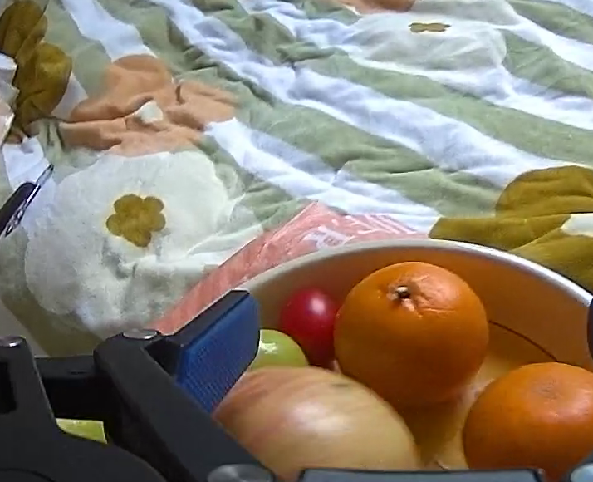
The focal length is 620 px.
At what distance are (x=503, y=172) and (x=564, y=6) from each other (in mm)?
403

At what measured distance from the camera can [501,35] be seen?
81.8cm

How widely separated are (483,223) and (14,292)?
51.7 centimetres

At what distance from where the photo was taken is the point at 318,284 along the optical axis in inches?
10.95

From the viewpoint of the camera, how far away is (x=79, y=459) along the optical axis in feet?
0.214

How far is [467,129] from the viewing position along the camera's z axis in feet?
2.322

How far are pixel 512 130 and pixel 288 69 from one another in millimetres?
363

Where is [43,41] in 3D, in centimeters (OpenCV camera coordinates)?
(-41.8, -30.0, 90.1)

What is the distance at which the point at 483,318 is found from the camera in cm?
22.9

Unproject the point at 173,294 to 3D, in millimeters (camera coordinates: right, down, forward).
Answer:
(-120, 53, 590)

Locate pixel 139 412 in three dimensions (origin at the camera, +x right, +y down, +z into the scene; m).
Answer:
(-0.022, 0.023, 0.079)

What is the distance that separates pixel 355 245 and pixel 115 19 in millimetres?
843

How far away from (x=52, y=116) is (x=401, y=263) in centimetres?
77.4

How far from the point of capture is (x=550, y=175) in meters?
0.621

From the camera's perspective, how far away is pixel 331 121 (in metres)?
0.779

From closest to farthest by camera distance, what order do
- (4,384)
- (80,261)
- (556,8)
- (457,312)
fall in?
(4,384), (457,312), (80,261), (556,8)

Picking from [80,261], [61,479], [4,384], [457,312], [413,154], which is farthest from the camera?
[413,154]

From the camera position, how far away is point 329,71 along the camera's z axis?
0.869 m

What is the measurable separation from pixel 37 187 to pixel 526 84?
25.87 inches

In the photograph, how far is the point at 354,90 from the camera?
2.657 ft

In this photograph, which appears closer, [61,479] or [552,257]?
[61,479]

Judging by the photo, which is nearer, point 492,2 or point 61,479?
point 61,479

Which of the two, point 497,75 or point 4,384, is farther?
point 497,75
